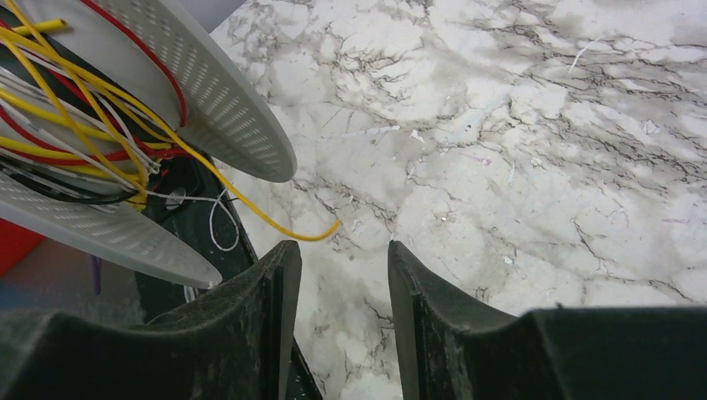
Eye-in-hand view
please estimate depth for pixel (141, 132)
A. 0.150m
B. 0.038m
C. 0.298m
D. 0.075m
A. 0.150m
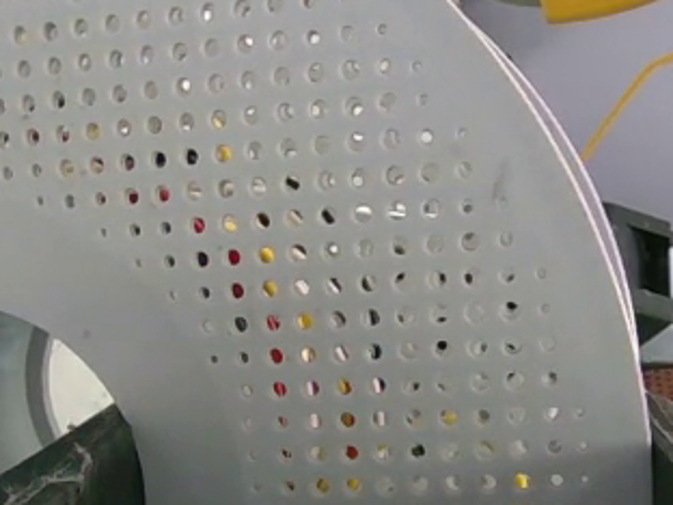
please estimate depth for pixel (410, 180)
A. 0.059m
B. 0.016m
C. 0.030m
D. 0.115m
D. 0.115m
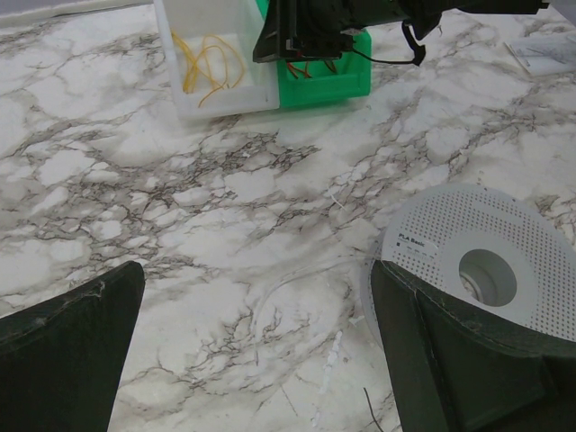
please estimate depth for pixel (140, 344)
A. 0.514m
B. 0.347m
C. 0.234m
B. 0.347m
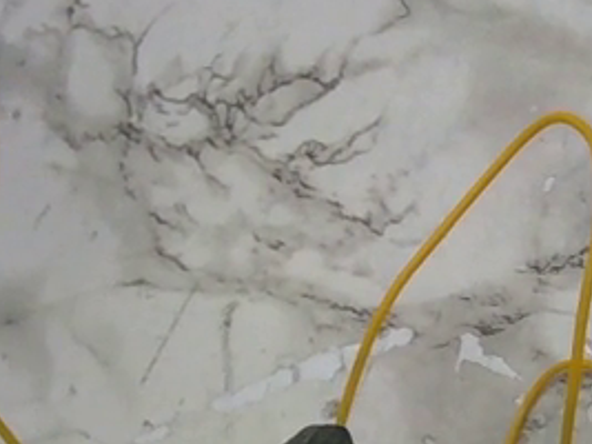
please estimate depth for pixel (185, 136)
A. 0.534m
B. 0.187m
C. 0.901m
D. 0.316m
D. 0.316m
